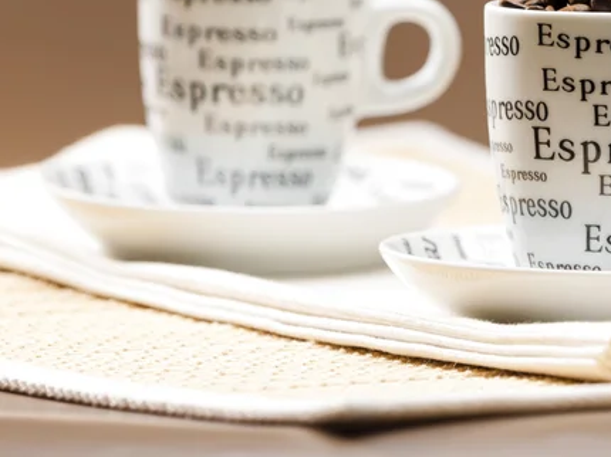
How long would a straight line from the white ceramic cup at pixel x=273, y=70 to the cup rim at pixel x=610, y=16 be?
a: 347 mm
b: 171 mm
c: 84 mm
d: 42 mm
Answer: b: 171 mm
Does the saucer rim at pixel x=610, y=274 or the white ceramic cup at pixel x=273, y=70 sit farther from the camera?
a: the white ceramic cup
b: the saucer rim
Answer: a: the white ceramic cup
